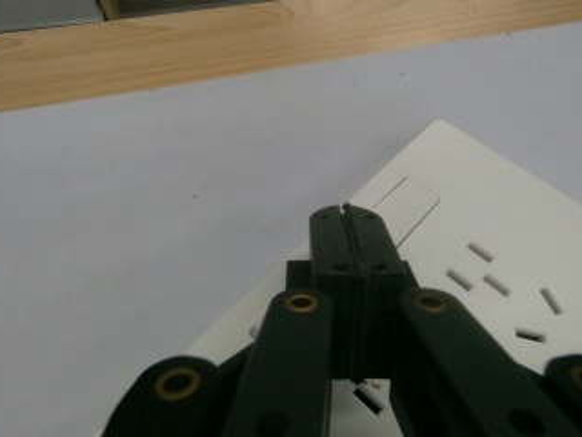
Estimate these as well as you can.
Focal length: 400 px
[request] Camera-to-point at x=151, y=264 range?
[reply] The depth is 14.1 centimeters.
[request] Which one is farther, camera-wise: the socket plate seen at x=517, y=264 or the point at x=326, y=66?
[reply] The farther one is the point at x=326, y=66.
[request] depth from camera for the point at x=19, y=181
[reply] The camera is 15.8 centimeters from the point at x=19, y=181.
[request] Please compare the point at x=404, y=210 and the point at x=295, y=48 and say which is nearer to the camera.
[reply] the point at x=404, y=210
[request] Tell me the distance from the camera to the point at x=570, y=70.
[reply] The point at x=570, y=70 sits about 21.2 centimeters away.
[request] What's the distance from my viewpoint to the point at x=364, y=79?
[reply] 20.0 centimeters from the camera.
